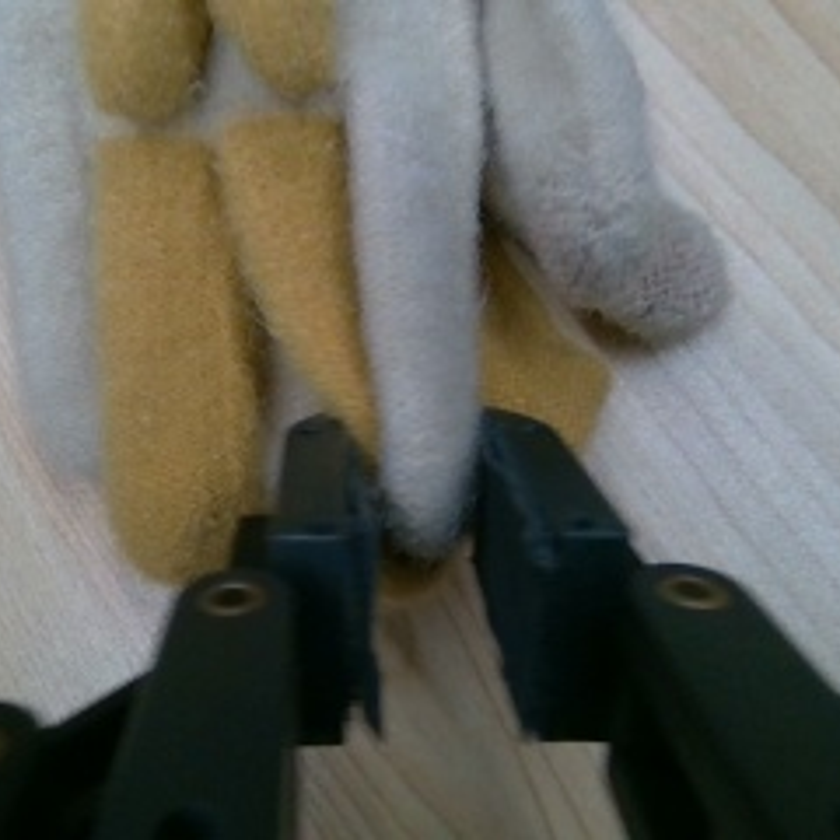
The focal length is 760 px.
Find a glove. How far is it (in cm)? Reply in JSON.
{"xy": [239, 236], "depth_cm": 11.5}
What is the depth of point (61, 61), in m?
0.116
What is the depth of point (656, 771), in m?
0.064
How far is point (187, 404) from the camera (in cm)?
11.0
